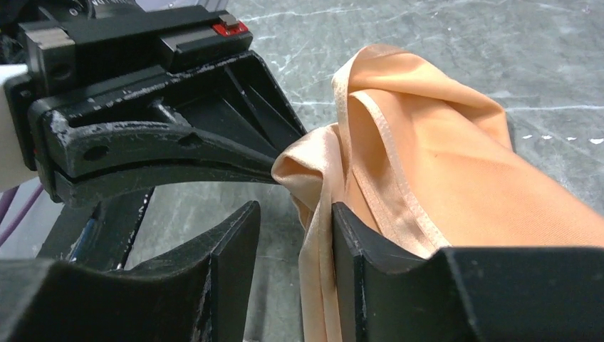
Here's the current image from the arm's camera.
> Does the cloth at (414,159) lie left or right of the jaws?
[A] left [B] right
[B]
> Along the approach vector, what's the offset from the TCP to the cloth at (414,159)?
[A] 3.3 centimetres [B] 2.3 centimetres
[A]
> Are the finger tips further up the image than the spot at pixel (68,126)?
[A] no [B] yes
[A]
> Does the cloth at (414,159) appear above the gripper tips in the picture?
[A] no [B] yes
[B]
